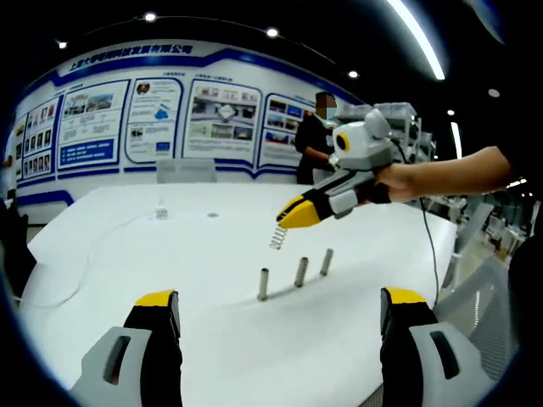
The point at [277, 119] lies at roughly 2.319 meters from the camera.
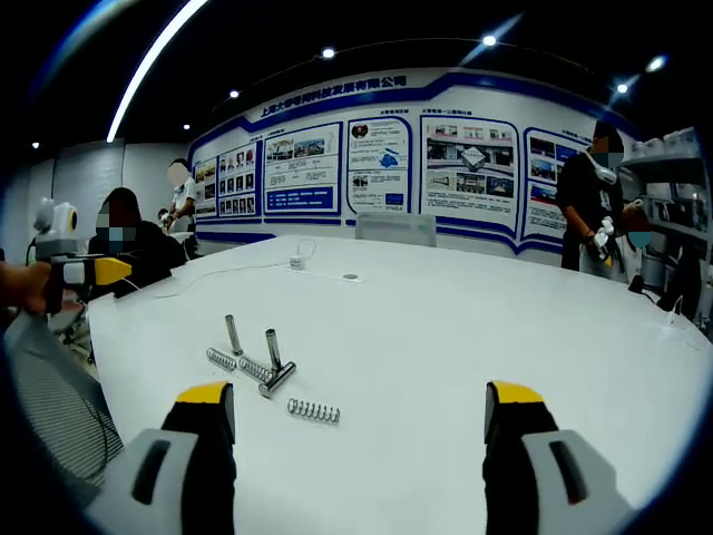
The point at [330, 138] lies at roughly 2.255 meters from the camera.
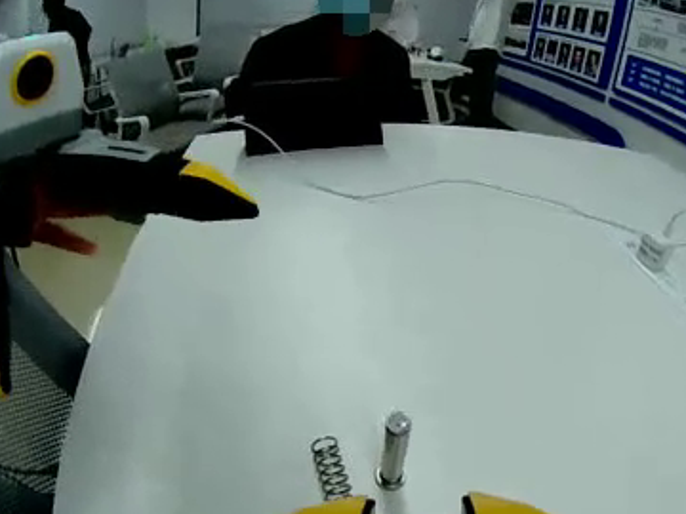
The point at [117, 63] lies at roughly 1.845 meters from the camera.
